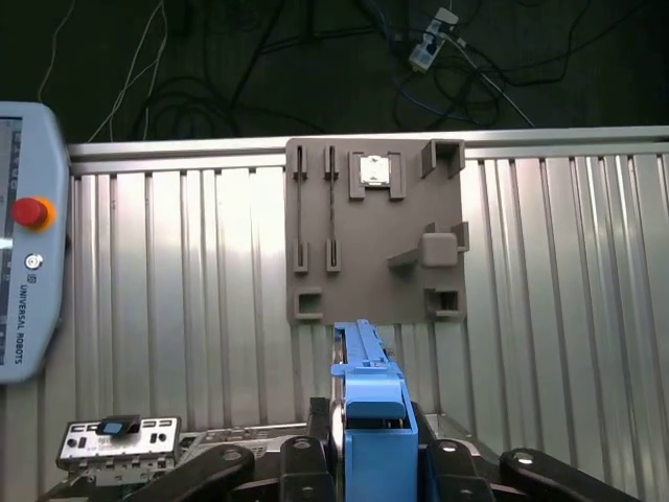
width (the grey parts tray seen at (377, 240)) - 20.0 cm
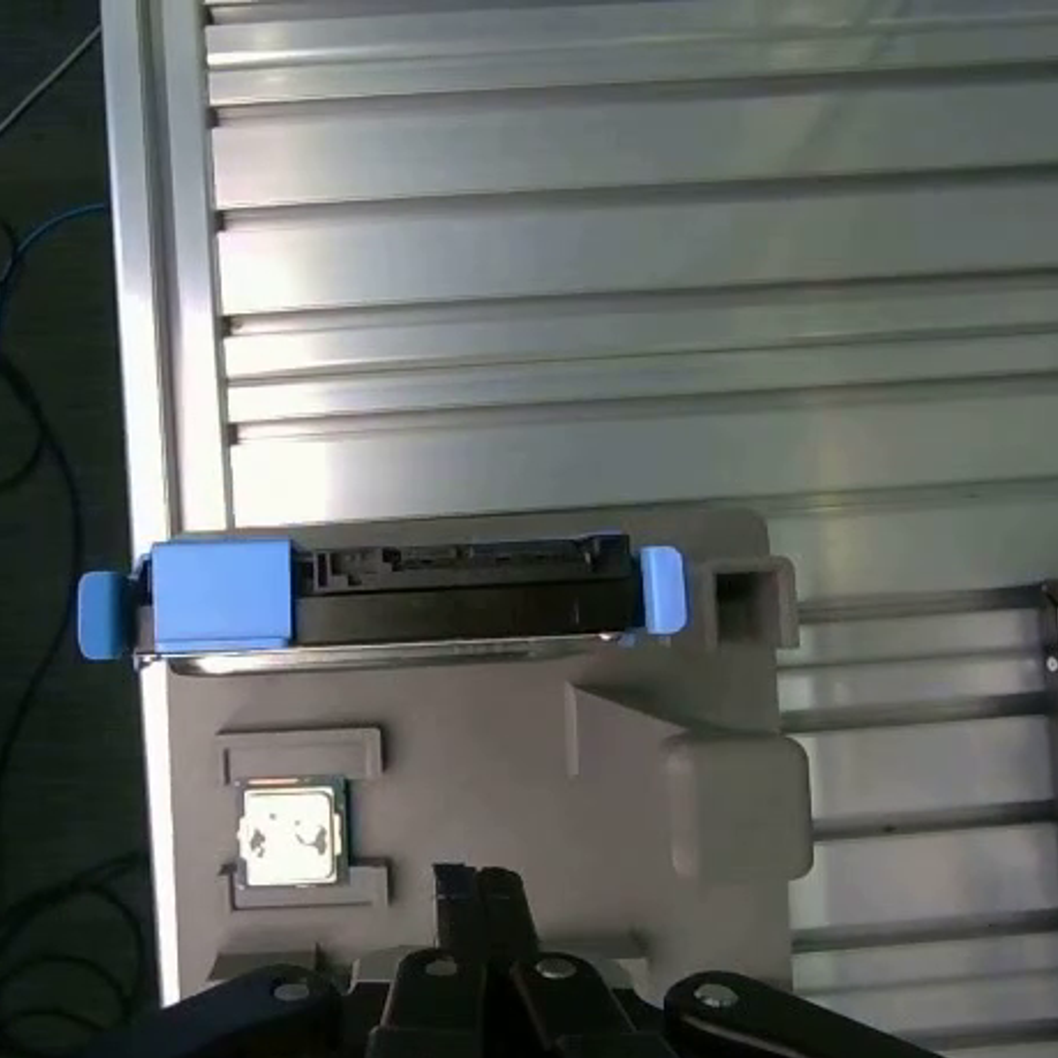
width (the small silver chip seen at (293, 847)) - 3.5 cm
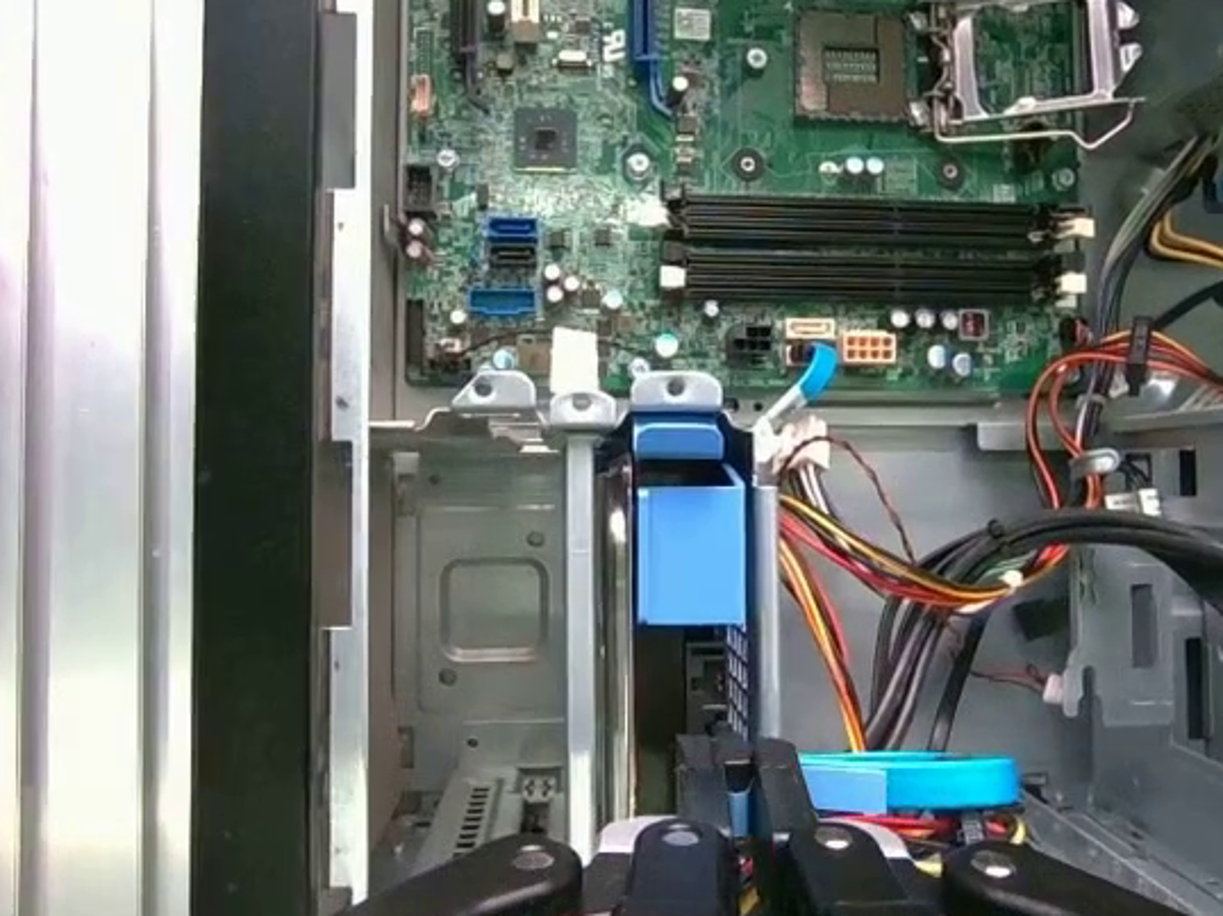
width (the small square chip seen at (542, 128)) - 2.1 cm
